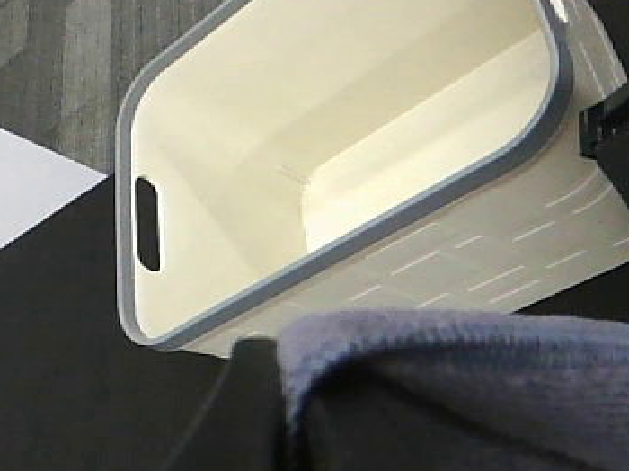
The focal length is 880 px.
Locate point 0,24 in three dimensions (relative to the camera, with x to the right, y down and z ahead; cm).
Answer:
(-112.1, -75.4, 309.3)

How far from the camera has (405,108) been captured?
78.0cm

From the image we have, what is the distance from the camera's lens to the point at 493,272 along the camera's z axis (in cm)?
59.0

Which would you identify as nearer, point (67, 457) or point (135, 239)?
point (135, 239)

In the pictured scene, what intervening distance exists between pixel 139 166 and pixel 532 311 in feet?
1.06

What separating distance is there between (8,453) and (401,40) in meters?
0.66

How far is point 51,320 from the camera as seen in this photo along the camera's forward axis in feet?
3.45

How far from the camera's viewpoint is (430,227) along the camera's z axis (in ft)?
1.70

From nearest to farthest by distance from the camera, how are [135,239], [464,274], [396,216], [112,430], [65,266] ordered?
1. [396,216]
2. [464,274]
3. [135,239]
4. [112,430]
5. [65,266]

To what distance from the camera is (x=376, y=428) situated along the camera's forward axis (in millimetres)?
93

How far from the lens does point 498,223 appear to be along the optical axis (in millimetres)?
529

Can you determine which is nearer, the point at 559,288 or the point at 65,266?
the point at 559,288

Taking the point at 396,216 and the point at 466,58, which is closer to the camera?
the point at 396,216

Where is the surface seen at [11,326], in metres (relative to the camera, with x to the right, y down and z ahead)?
(-0.377, 0.113, 1.106)

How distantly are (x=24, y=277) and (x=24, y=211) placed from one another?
0.40 meters

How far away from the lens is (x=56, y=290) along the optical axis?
1.06 meters

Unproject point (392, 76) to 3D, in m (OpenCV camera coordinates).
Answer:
(0.067, -0.135, 0.749)

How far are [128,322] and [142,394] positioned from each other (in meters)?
0.28

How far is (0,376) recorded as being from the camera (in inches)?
42.82

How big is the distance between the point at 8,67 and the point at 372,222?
273.8 centimetres

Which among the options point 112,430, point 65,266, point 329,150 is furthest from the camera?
point 65,266

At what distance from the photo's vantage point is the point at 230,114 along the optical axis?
77.1cm

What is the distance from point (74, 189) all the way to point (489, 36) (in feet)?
3.53
